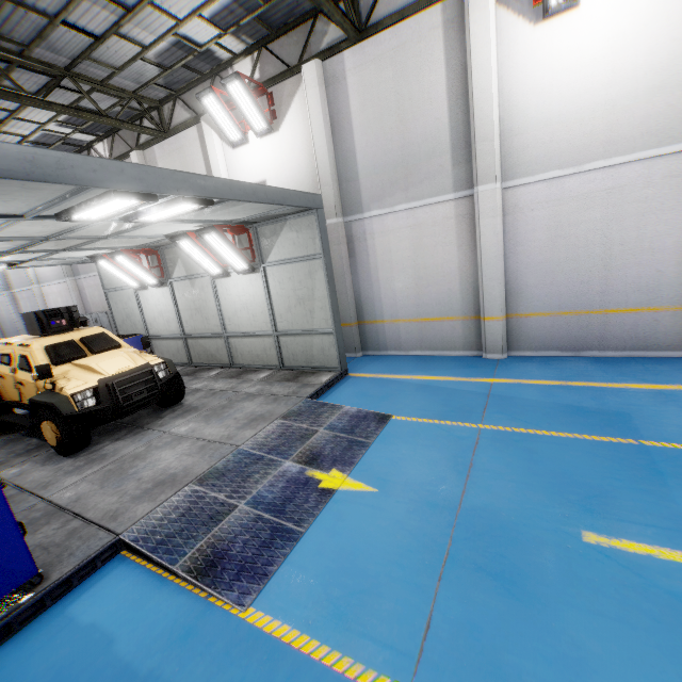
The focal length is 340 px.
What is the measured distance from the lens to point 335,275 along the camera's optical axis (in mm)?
10141

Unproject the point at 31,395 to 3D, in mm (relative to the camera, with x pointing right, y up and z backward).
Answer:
(-6287, -1115, -6926)

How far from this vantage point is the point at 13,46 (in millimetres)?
8359

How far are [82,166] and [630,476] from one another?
7.26 meters

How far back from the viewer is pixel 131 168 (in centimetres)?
427

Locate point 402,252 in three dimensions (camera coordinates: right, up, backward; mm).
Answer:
(1659, 2410, -9234)

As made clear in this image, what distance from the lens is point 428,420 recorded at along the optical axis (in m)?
6.07

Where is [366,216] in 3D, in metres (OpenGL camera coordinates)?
(0.69, 3.44, -9.45)

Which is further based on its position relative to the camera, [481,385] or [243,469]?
[481,385]

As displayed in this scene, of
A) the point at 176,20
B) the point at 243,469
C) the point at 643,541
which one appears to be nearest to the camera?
the point at 643,541

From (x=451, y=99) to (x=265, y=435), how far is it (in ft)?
27.3

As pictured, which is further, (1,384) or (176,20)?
(176,20)

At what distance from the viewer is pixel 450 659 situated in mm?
2547

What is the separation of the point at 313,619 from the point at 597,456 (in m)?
4.02

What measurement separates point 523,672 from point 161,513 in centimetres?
411

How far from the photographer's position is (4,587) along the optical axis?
3.27 metres

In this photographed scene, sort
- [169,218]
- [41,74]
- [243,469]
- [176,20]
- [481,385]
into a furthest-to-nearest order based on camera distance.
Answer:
[41,74] > [176,20] > [481,385] > [169,218] > [243,469]

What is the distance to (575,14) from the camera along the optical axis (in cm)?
645

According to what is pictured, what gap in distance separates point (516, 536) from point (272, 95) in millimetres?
11636

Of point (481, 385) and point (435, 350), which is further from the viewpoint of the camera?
point (435, 350)

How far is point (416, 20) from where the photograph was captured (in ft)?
25.1

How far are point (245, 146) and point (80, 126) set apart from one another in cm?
723

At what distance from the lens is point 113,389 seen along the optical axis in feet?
21.1
